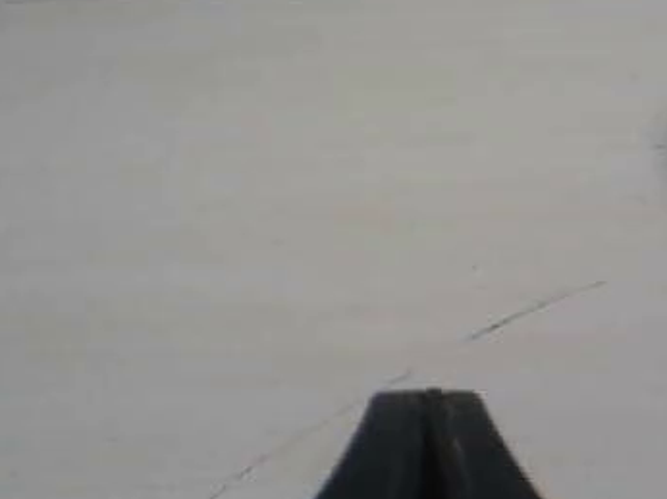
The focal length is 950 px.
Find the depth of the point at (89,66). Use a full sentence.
Judging by eye, the point at (89,66) is 0.618 m from the camera.
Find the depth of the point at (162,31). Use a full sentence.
Judging by eye, the point at (162,31) is 0.649 m from the camera.
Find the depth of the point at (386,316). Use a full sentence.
Judging by eye, the point at (386,316) is 0.391 m from the camera.
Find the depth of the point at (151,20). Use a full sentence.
Judging by eye, the point at (151,20) is 0.666 m from the camera.
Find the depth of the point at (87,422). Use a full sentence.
Judging by eye, the point at (87,422) is 0.369 m from the camera.
